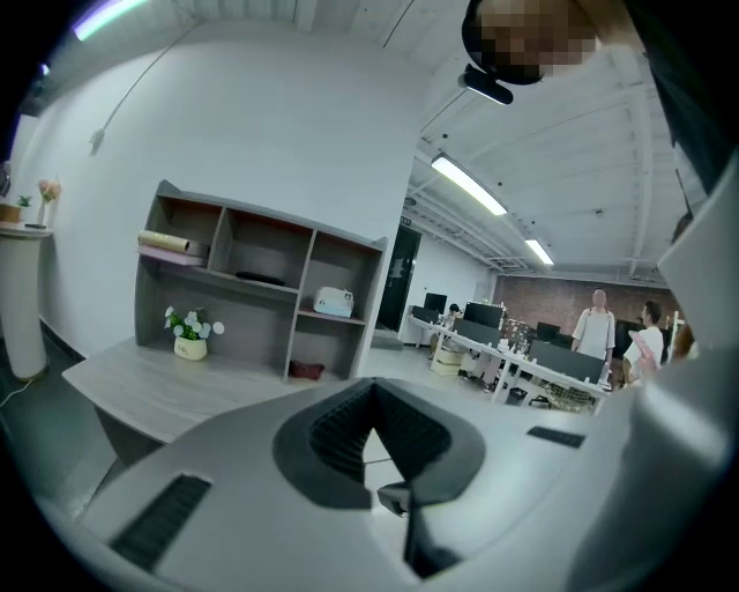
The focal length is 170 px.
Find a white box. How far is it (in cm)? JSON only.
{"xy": [334, 304], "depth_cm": 59.7}
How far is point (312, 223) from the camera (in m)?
0.607
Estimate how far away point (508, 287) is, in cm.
429.9
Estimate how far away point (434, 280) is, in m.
3.904
